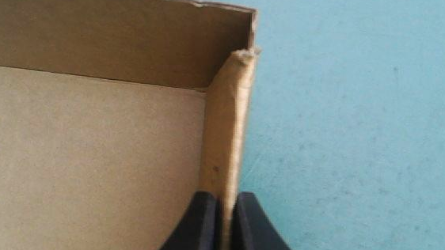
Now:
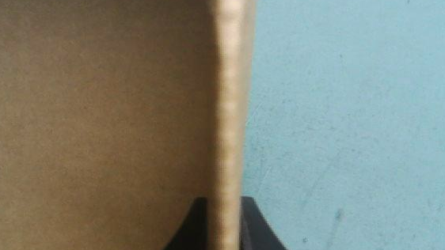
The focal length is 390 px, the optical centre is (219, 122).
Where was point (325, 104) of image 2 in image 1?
[394, 123]
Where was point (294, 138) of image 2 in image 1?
[335, 187]
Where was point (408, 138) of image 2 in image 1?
out of view
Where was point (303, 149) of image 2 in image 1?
[352, 206]
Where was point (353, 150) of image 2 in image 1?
[444, 209]
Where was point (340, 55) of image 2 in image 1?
[426, 29]
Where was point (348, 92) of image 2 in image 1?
[437, 99]
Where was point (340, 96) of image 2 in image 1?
[422, 108]
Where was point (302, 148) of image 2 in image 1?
[351, 205]
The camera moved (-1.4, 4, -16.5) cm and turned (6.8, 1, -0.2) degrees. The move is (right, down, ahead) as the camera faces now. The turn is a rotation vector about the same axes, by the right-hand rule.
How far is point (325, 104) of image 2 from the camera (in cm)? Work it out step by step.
Same point in image 1: (394, 123)
Lens distortion: small
With the camera's turn undone = (394, 123) rotated by (-6.8, -1, 0.2) degrees = (387, 170)
Parallax in y = 170 − 104 = 66 px
Pixels from centre = 170 − 122 = 48 px
Depth = (focal length × move down − pixels from centre × move ahead) / parallax = (390 × 4 − 48 × (-16.5)) / 66 = (1560 − (-792)) / 66 = 2352 / 66 = 35.6 cm
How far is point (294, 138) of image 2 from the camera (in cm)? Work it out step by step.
Same point in image 1: (335, 187)
Lens distortion: small
With the camera's turn undone = (335, 187) rotated by (-6.8, -1, 0.2) degrees = (330, 236)
Parallax in y = 236 − 138 = 98 px
Pixels from centre = 236 − 122 = 114 px
Depth = (focal length × move down − pixels from centre × move ahead) / parallax = (390 × 4 − 114 × (-16.5)) / 98 = (1560 − (-1881)) / 98 = 3441 / 98 = 35.1 cm
